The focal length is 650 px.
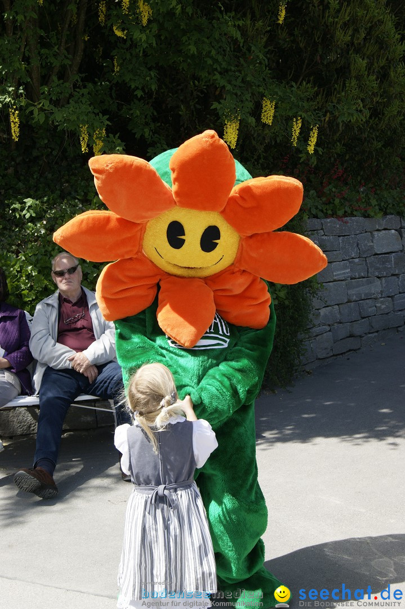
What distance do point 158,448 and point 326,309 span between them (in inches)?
235

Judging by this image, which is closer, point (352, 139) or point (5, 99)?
point (5, 99)

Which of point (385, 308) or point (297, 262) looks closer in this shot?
point (297, 262)

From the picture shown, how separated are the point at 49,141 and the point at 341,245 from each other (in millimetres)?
3920

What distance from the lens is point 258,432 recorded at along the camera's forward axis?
18.7 feet

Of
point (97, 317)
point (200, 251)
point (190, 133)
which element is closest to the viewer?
point (200, 251)

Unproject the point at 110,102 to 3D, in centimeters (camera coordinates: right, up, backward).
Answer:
(-103, 227, -733)

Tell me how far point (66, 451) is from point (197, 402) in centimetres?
296

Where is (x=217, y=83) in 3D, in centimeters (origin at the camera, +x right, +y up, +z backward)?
(15, 229, -675)

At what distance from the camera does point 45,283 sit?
5.92m

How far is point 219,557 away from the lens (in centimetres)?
290

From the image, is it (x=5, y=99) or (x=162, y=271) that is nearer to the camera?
(x=162, y=271)

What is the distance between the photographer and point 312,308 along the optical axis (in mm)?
7809

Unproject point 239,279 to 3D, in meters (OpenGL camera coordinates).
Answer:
(0.17, 0.11, -3.02)

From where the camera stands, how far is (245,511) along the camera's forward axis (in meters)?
2.86

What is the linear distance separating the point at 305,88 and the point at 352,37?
1370 mm

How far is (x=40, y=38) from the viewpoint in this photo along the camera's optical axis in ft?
23.4

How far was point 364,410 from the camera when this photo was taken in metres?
6.17

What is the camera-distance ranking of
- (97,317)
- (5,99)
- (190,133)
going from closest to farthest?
(97,317) < (5,99) < (190,133)

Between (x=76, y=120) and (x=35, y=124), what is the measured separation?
3.57 ft

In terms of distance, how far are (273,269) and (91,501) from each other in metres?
2.25

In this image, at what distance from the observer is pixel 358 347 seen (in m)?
8.85

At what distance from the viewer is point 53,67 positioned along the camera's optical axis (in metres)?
6.93
